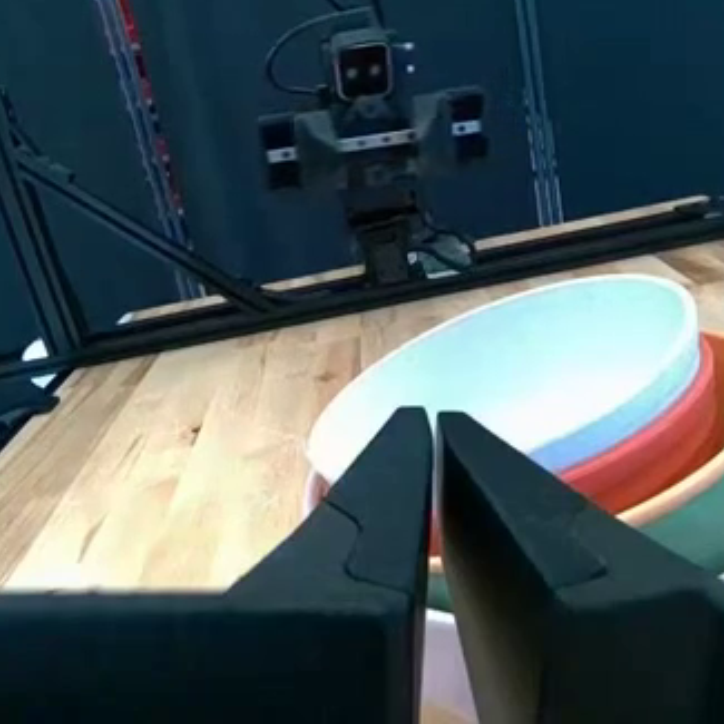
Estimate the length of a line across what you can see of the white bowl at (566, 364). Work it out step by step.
True size ≈ 13.7 cm
Edges: (309, 443), (699, 339)
Size in pixels = √((699 − 309)² + (443 − 339)²) = 404 px
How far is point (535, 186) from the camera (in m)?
1.681
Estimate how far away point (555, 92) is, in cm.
161.1
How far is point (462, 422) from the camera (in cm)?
9.9
